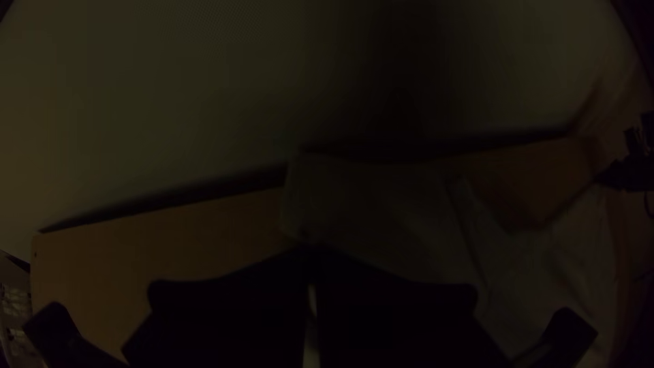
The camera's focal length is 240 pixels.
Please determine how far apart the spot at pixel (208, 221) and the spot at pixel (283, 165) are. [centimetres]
It's about 7 centimetres.
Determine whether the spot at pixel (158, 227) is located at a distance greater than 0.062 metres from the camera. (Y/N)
Y
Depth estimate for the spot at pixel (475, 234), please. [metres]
I'd estimate 0.13 metres.
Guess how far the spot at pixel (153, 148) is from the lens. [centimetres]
Around 14 centimetres.
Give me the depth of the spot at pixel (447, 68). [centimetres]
The spot at pixel (447, 68) sits about 13 centimetres away.
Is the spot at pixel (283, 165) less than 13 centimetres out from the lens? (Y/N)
N
